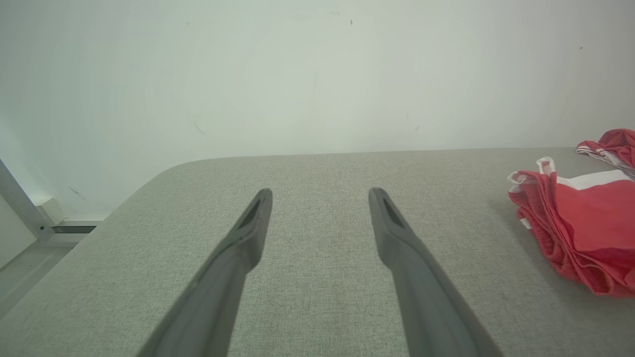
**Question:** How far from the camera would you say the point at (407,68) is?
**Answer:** Roughly 57.7 centimeters.

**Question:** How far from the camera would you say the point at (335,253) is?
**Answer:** Roughly 26.3 centimeters.

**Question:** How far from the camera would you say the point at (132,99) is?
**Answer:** Roughly 61.3 centimeters.

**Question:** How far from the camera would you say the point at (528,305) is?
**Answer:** Roughly 20.8 centimeters.

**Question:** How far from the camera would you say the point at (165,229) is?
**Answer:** Roughly 31.7 centimeters.

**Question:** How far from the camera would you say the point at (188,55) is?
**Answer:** Roughly 56.3 centimeters.

